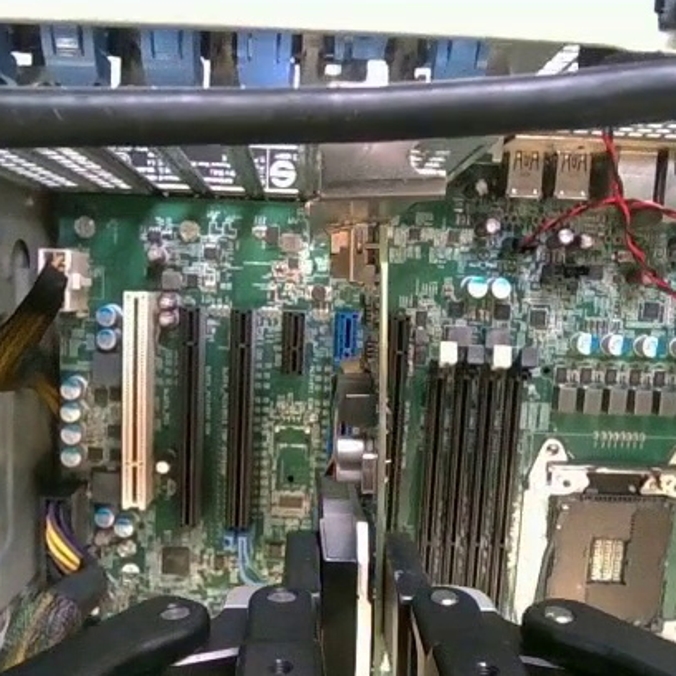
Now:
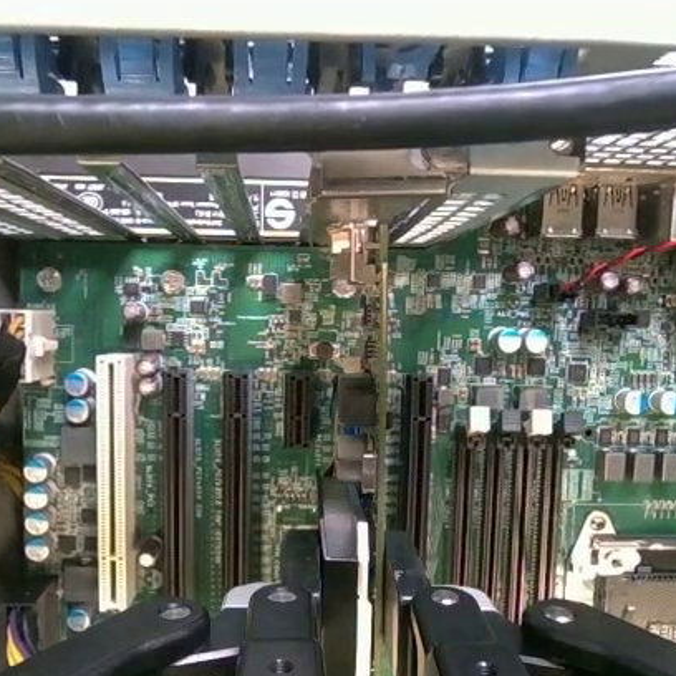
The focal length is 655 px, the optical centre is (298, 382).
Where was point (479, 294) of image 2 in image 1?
[454, 247]
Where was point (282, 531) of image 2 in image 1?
[279, 450]
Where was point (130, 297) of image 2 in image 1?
[152, 243]
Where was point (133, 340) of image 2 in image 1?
[155, 280]
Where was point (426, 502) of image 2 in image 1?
[402, 426]
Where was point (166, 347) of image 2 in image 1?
[182, 287]
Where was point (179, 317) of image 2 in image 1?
[194, 261]
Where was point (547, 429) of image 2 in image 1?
[507, 363]
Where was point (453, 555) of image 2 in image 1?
[425, 475]
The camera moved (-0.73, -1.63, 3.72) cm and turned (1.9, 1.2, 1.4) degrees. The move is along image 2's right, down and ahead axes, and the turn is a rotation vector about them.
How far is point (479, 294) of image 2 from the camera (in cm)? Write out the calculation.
Match in image 1: (454, 247)
Lens distortion: small
With the camera's turn undone = (454, 247) rotated by (-1.9, -1.2, -1.4) degrees = (436, 267)
Parallax in x = 436 - 479 = -43 px
Pixels from centre = 436 - 298 = 138 px
Depth = (focal length * move right - pixels from centre * move ahead) / parallax = (655 * (-0.73) - 138 * 3.72) / (-43) = (-478.15 - 513.36) / (-43) = -991.51 / (-43) = 23.1 cm
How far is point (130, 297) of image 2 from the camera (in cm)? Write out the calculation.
Match in image 1: (152, 243)
Lens distortion: small
With the camera's turn undone = (152, 243) rotated by (-1.9, -1.2, -1.4) degrees = (135, 269)
Parallax in y = 269 - 297 = -28 px
Pixels from centre = 269 - 382 = -113 px
Depth = (focal length * move down - pixels from centre * move ahead) / parallax = (655 * (-1.63) - (-113) * 3.72) / (-28) = (-1067.65 - (-420.36)) / (-28) = -647.29 / (-28) = 23.1 cm
